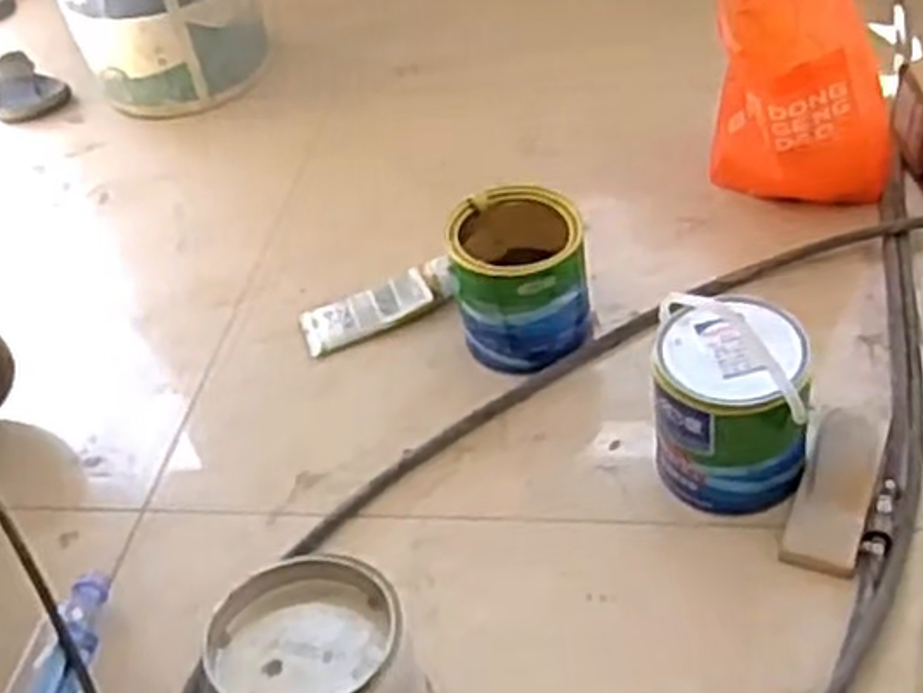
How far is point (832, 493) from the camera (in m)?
1.103
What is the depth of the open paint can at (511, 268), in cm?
129.5
